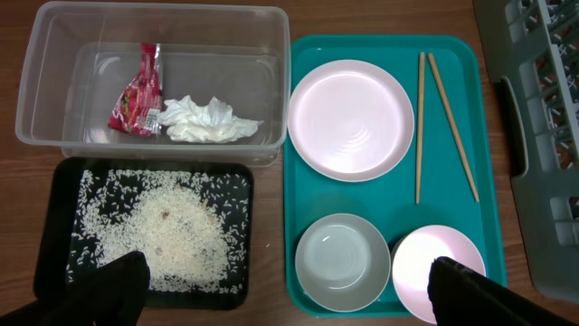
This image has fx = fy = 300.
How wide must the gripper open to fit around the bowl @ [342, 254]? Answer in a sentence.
The real width of the bowl @ [342, 254] is roughly 121 mm.
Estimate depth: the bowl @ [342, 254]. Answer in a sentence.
In this image, the depth of the bowl @ [342, 254] is roughly 414 mm.
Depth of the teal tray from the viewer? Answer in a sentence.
The distance between the lens and the teal tray is 431 mm.
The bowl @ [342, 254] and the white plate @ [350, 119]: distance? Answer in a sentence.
The direct distance between the bowl @ [342, 254] and the white plate @ [350, 119] works out to 199 mm.
